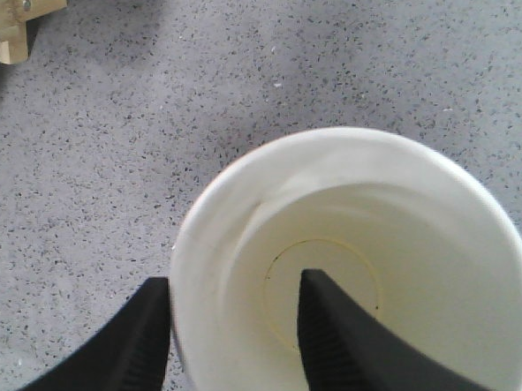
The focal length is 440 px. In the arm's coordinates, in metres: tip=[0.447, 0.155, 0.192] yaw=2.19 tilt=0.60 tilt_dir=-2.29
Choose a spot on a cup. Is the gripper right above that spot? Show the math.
Cup: pixel (364, 206)
Going straight down, the gripper lands at: (254, 293)
Gap right in the image ~ 0.042 m
Gap up in the image ~ 0.031 m
Image right, in the arm's axes = (cos(yaw), sin(yaw)) = (cos(2.19), sin(2.19)) = (-0.580, 0.814)
Image up, in the arm's axes = (-sin(yaw), cos(yaw)) = (-0.814, -0.580)
Move = gap right * image right + gap up * image up = 0.042 * (-0.580, 0.814) + 0.031 * (-0.814, -0.580) = (-0.050, 0.016) m
Goal = tip + move = (0.447, 0.155) + (-0.050, 0.016) = (0.397, 0.171) m
Length of the move = sqrt((-0.050)**2 + 0.016**2) = 0.052 m
Lined up (within 0.02 m)? 0.052 >= 0.02, so no
